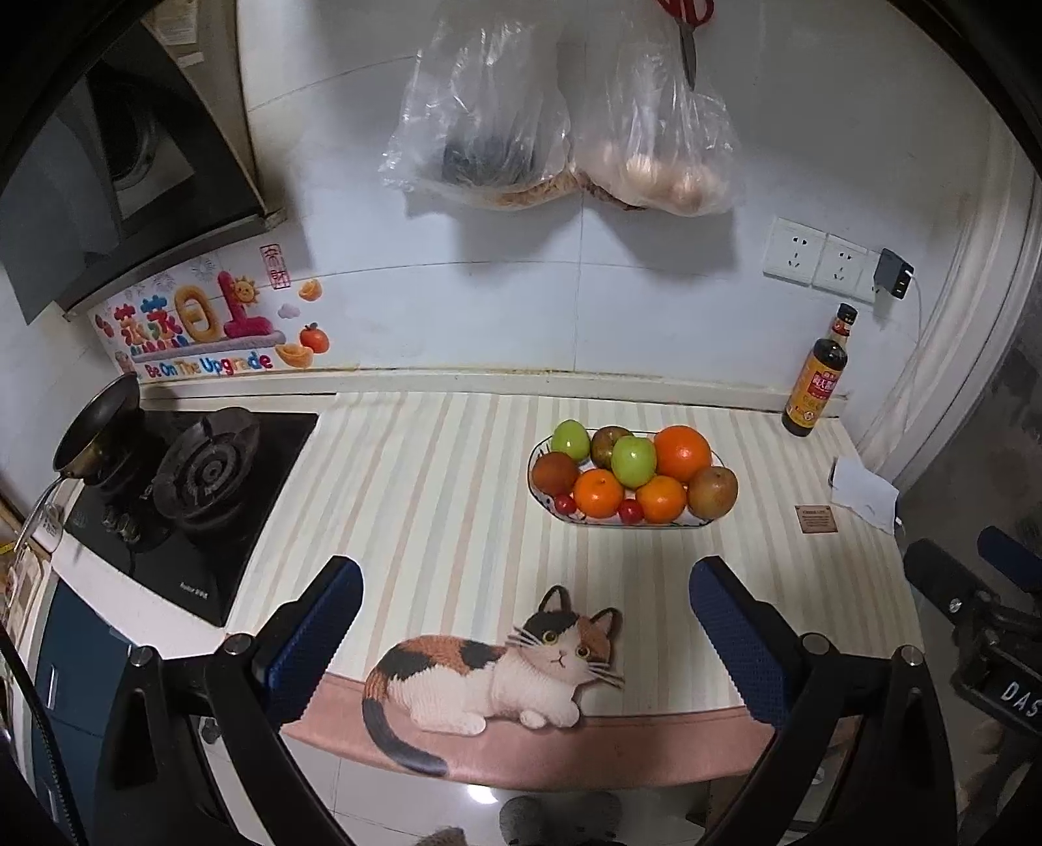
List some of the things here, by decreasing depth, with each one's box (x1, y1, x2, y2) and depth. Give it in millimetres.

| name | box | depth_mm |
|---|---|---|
| green fruit | [550, 420, 591, 463] | 508 |
| green fruit | [591, 426, 632, 469] | 498 |
| dark sauce bottle | [782, 304, 857, 437] | 480 |
| brown kiwi fruit | [531, 452, 580, 497] | 473 |
| orange fruit | [654, 425, 712, 484] | 469 |
| red cherry tomato | [554, 494, 577, 516] | 466 |
| fruit basket | [527, 431, 725, 530] | 464 |
| orange fruit | [572, 469, 625, 519] | 455 |
| red cherry tomato | [617, 498, 644, 525] | 446 |
| green fruit | [611, 435, 656, 490] | 442 |
| orange fruit | [636, 475, 687, 524] | 442 |
| brown kiwi fruit | [688, 466, 739, 520] | 419 |

